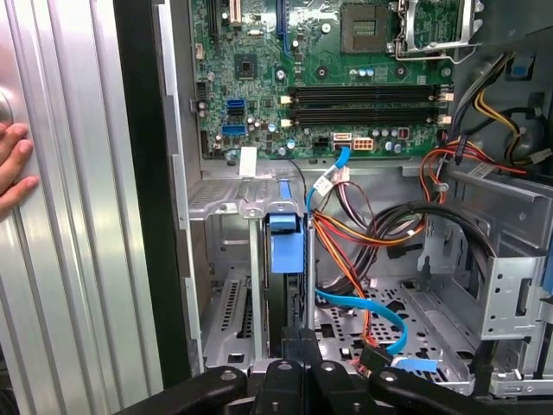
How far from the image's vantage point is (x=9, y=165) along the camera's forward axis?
13.44 inches

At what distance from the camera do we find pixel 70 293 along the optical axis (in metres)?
0.408

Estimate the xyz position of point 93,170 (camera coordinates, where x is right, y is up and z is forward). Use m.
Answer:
(-0.199, 0.045, 0.368)

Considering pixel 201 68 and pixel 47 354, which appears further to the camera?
pixel 47 354

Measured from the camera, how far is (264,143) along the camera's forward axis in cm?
34.1

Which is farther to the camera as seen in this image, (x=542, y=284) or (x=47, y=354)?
(x=47, y=354)

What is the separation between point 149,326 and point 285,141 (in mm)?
281

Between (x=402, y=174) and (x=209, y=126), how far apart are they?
0.203 metres

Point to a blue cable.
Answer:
[363, 306]

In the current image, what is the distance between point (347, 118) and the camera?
1.082ft

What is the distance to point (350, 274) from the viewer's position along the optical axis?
1.026 ft

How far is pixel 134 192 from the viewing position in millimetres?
375

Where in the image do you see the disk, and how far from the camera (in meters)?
(284, 246), 0.220 meters

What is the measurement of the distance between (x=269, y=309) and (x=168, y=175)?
0.370 feet

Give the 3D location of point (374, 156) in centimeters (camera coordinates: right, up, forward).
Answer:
(9.9, 5.6, 34.6)

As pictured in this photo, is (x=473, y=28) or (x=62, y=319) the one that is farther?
(x=62, y=319)

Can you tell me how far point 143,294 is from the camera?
0.409 meters

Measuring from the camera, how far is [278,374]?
0.355 feet

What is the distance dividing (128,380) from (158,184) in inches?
14.44
